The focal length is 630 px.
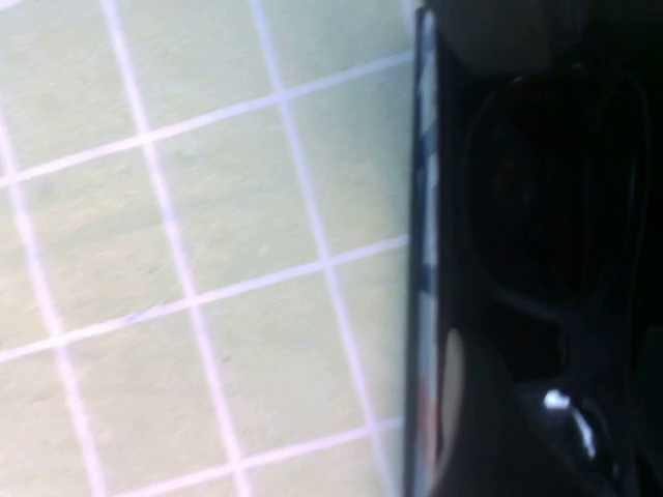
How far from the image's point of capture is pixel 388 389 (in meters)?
0.17

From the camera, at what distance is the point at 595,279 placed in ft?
0.53

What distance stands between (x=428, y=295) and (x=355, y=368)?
2.9 cm

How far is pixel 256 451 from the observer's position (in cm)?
17.8

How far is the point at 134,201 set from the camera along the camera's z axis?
0.18 m

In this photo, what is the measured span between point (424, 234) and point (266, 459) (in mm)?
77

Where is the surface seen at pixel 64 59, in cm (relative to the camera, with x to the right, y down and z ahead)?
(-7.5, -5.7, 17.9)

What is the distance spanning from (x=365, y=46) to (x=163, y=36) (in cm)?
5.7

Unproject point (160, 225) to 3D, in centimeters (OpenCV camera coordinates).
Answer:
(-4.8, -1.0, 17.8)

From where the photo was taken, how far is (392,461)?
0.18 metres

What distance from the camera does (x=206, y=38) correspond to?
0.18m

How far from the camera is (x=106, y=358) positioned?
0.18 metres

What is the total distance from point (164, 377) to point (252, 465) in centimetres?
3.5

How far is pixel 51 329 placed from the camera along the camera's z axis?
180 mm

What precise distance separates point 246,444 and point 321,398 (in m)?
0.03

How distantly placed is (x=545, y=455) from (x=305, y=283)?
10.8 cm

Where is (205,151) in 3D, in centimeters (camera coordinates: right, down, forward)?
(-3.5, -3.1, 17.7)

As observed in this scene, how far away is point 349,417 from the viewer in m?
0.18
